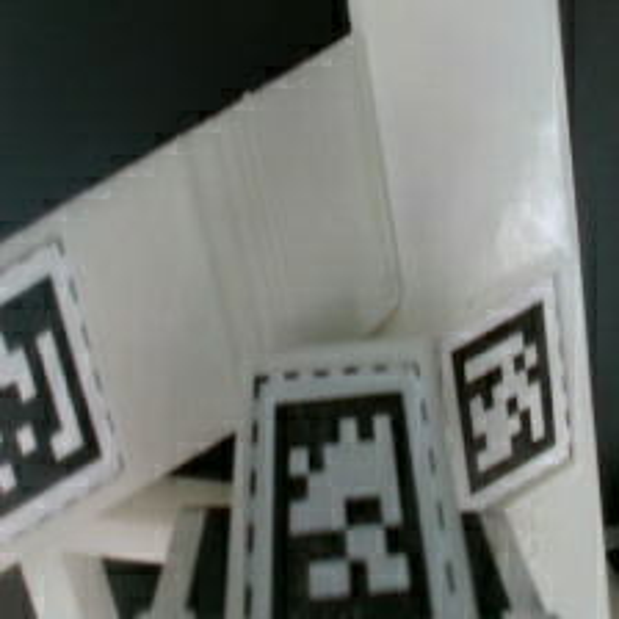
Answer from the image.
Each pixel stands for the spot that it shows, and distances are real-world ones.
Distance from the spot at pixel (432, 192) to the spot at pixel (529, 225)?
~2 centimeters.
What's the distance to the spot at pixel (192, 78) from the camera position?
~10 centimeters.
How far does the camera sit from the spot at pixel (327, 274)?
~8 centimeters.
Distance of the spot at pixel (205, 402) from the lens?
~8 centimeters.
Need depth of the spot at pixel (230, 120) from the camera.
~7 centimeters.
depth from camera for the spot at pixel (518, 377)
~9 centimeters.
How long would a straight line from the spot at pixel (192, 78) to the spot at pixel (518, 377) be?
~8 centimeters.
